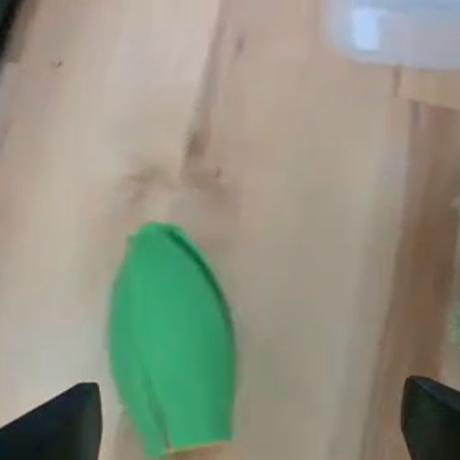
Side to side, the width of the green pod is about 0.05 m.
The white tag at column 364, row 27 and the green pod at column 169, row 322 are 0.19 m apart.
End to end, the green pod spans about 0.09 m.
Seen from the camera, of the white tag at column 364, row 27 and the green pod the further one is the white tag.
